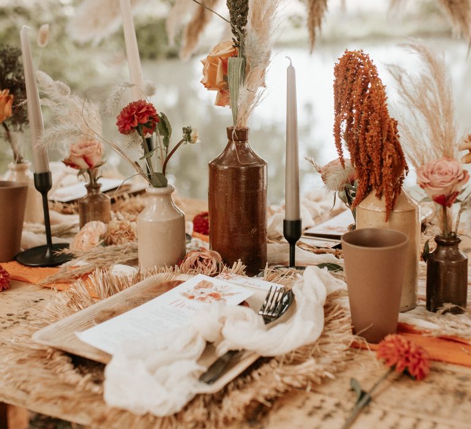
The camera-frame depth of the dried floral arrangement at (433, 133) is 104.5 cm.
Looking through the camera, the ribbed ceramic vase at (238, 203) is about 121.4 cm away.
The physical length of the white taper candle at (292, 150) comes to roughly 24.1 cm.
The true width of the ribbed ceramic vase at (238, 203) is 8.4 cm.
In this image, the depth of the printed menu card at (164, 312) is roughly 104.0 cm.
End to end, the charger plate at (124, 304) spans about 28.4 cm.
